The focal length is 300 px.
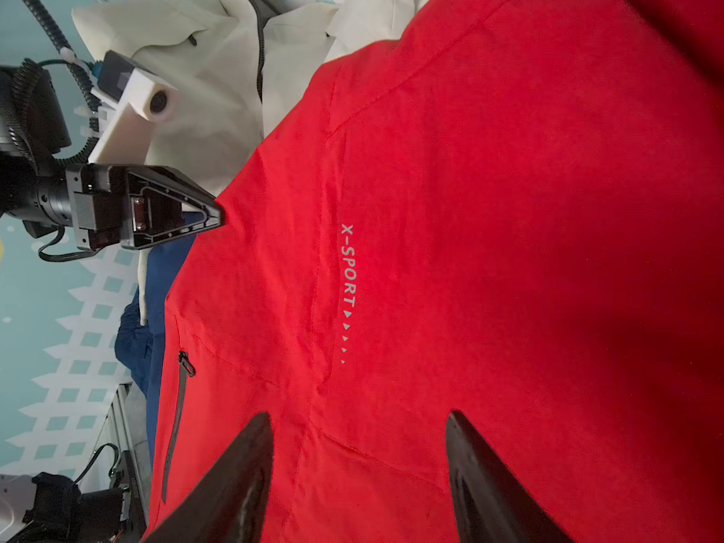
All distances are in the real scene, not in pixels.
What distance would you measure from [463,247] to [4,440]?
37.62 inches

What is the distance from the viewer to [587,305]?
0.410ft

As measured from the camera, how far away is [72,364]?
65.8 cm

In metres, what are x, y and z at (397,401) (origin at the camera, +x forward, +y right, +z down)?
(0.173, 0.020, 0.068)

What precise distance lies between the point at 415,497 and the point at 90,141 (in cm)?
35.9

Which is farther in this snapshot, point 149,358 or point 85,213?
point 149,358

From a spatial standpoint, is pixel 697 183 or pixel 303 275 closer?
pixel 697 183

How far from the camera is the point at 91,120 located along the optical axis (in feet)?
0.840

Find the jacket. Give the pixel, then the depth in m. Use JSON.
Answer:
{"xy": [496, 235], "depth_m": 0.143}

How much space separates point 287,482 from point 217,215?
200 millimetres

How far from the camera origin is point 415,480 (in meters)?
0.169

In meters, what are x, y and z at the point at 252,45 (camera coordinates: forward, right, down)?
(0.396, -0.146, -0.282)

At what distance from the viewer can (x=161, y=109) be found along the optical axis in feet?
0.835

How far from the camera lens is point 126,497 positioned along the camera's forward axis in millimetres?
510

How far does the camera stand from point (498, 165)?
140 mm

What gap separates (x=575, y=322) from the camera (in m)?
0.126

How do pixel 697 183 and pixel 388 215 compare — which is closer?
pixel 697 183

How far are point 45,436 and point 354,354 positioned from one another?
0.867 m
